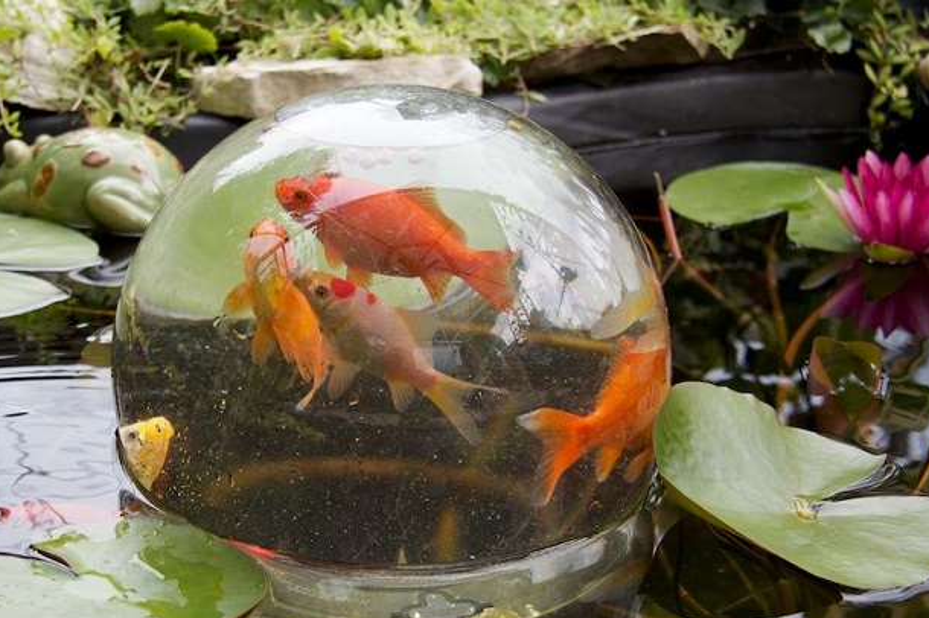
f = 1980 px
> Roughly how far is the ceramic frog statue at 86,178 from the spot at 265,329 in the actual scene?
about 61 cm
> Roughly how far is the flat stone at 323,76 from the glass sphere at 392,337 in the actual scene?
about 78 cm
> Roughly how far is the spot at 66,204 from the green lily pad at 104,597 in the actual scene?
about 67 cm
